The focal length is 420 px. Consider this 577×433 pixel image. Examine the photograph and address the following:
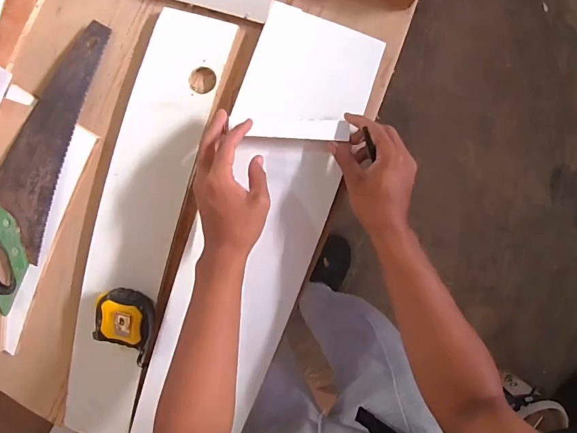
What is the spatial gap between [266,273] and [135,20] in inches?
15.81

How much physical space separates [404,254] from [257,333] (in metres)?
0.230

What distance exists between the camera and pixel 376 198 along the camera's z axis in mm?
468

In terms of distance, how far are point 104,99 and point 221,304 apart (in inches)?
13.20

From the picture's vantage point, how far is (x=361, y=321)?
2.713 feet

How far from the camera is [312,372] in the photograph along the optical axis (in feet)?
4.521

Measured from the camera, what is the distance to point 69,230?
549 mm

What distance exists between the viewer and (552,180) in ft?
4.286

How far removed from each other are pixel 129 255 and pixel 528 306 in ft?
4.604

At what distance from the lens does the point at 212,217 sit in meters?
0.447

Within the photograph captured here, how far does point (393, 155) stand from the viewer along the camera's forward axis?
46.8cm

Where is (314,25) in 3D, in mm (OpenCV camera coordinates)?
(35, -249, 508)

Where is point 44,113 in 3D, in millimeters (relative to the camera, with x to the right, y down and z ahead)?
(-344, -135, 503)

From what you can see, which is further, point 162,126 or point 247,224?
point 162,126

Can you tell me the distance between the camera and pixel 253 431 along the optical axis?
64.4 cm

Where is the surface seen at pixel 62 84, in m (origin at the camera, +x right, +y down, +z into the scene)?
(-0.319, -0.176, 0.503)

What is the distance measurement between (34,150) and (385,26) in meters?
0.528

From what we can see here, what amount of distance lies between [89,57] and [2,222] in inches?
10.57

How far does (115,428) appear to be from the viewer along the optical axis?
0.575 meters
